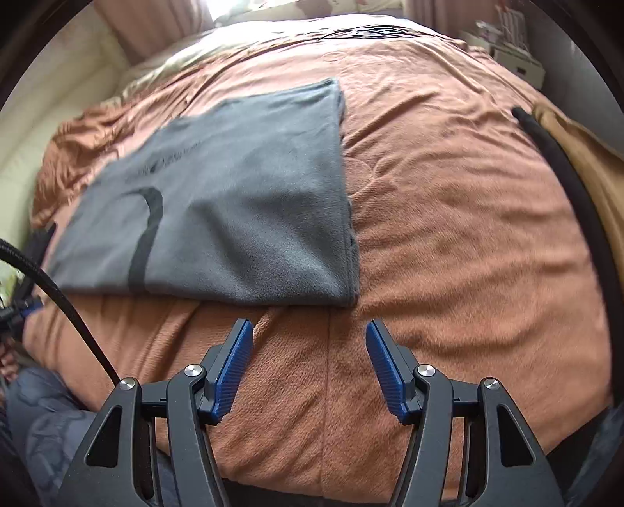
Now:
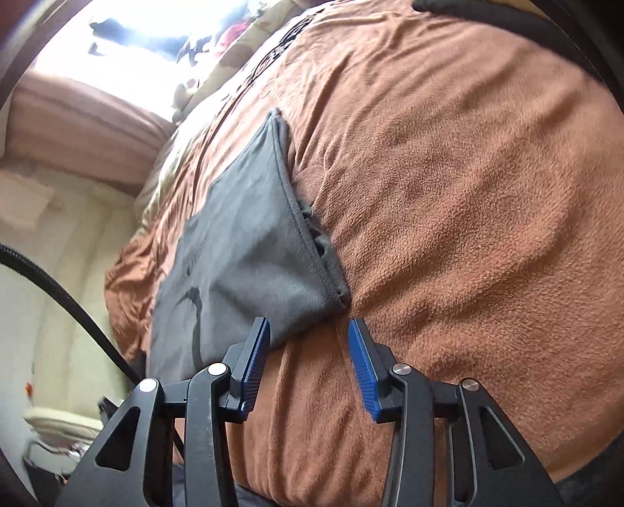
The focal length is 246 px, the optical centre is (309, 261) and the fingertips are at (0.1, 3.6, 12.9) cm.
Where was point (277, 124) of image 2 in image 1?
[339, 98]
